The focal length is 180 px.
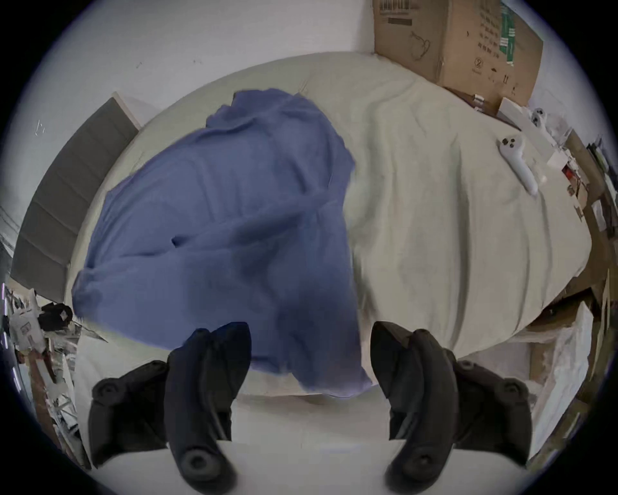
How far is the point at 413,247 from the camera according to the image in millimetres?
141

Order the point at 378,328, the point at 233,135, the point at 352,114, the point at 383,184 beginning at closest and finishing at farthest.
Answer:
the point at 378,328 → the point at 383,184 → the point at 352,114 → the point at 233,135

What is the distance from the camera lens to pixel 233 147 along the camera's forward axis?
24.1 centimetres

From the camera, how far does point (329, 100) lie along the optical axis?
263mm

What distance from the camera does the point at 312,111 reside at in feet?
0.786

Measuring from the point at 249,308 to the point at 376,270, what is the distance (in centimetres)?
13.4

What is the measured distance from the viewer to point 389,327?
0.106 meters

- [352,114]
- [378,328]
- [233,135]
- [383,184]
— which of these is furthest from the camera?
[233,135]

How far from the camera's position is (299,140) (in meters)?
0.214

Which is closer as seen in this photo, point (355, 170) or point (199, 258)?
point (355, 170)

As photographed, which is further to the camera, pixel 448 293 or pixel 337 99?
pixel 337 99

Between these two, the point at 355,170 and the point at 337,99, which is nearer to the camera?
the point at 355,170

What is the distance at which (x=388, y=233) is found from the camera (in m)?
0.149

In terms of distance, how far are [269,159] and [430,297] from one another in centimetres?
23.6

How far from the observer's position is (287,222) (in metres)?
0.211

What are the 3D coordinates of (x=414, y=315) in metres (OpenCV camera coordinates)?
(0.081, 0.052, 0.121)

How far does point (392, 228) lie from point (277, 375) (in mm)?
159

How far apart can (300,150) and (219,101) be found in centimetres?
42.3

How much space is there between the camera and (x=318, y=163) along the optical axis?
19.6 centimetres

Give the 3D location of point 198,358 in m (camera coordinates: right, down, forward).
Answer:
(-0.052, 0.052, 0.066)

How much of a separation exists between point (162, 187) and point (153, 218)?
0.057 meters

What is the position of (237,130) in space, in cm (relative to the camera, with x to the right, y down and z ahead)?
(-12.5, -20.4, 25.9)

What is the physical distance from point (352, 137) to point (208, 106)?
19.12 inches
